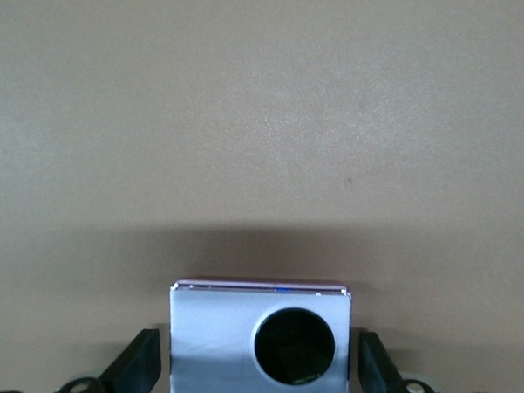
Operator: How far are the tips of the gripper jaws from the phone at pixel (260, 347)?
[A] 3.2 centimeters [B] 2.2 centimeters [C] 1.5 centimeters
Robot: A
